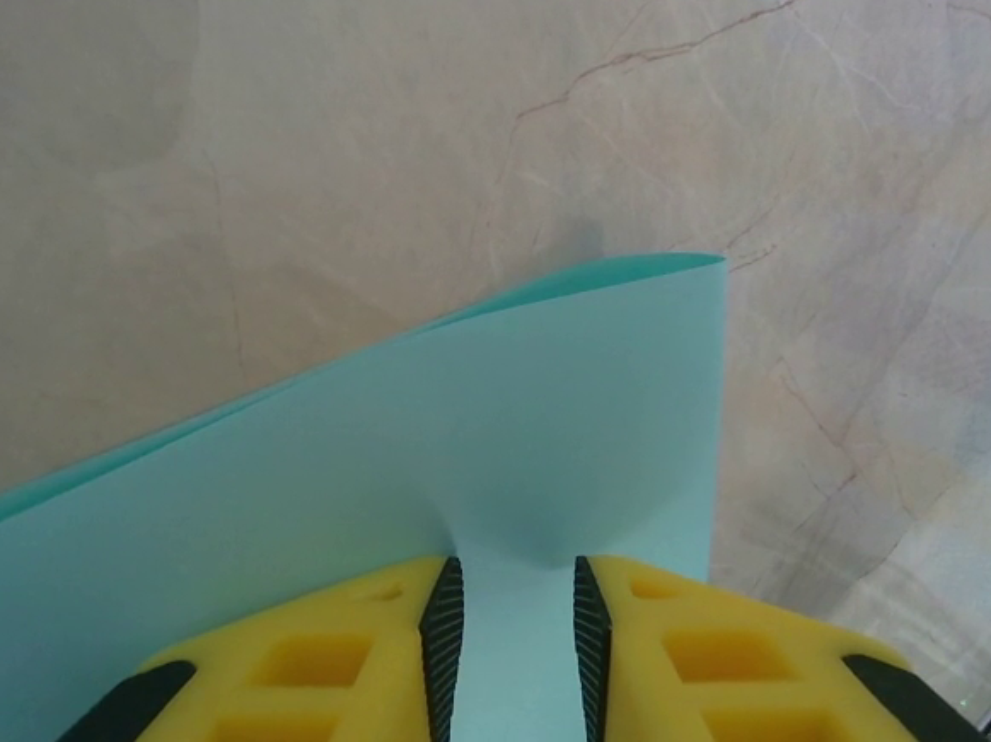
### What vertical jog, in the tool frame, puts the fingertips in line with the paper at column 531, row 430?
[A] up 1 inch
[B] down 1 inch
[A]

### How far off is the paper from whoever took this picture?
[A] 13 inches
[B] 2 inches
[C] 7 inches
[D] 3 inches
[D]

